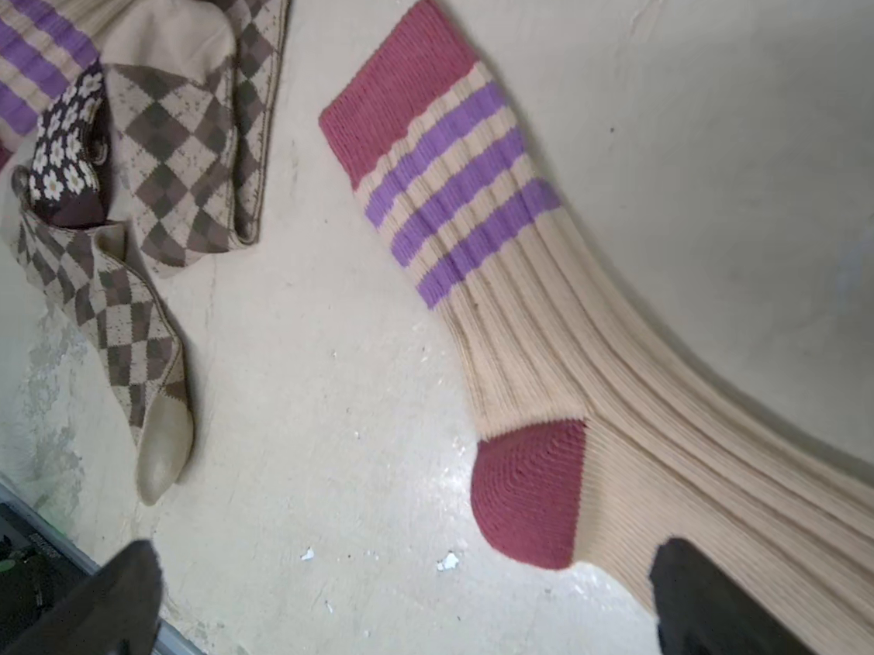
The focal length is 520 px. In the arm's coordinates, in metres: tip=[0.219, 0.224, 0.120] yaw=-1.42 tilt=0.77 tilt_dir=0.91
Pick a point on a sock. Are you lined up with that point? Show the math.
Sock: at (624, 456)
Where the gripper would land if lowered vertically: (570, 462)
Offset right in the image ≈ 0.014 m
Offset up in the image ≈ 0.002 m
Image right, in the arm's axes = (cos(yaw), sin(yaw)) = (cos(-1.42), sin(-1.42)) = (0.150, -0.989)
Image up, in the arm's axes = (-sin(yaw), cos(yaw)) = (0.989, 0.150)
Move = offset right * image right + offset up * image up = 0.014 * (0.150, -0.989) + 0.002 * (0.989, 0.150) = (0.004, -0.014) m
Goal = tip + move = (0.219, 0.224) + (0.004, -0.014) = (0.223, 0.210) m
Length of the move = sqrt(0.004^2 + (-0.014)^2) = 0.015 m
Lined up (within 0.02 m)? 0.015 < 0.02, so yes
